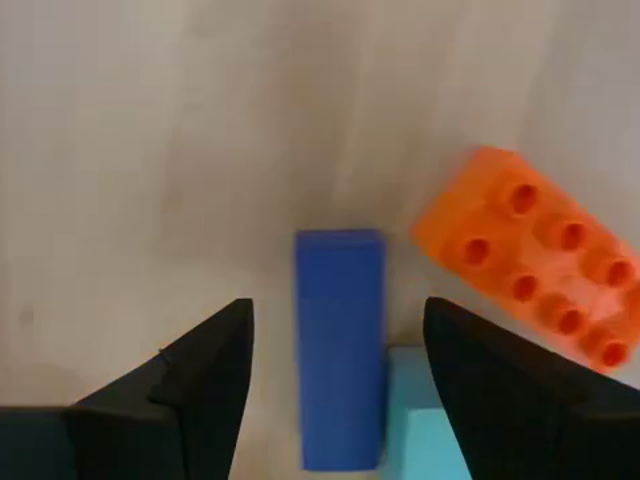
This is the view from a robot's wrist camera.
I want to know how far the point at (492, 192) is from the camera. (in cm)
11.5 centimetres from the camera.

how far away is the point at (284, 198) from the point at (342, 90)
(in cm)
I'd say 3.5 centimetres.

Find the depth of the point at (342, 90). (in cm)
About 12.3 centimetres.

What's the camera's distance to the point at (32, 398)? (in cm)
Its depth is about 14.0 centimetres.

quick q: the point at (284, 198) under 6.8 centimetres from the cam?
no

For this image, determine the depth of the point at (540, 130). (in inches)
5.2 inches, roughly.

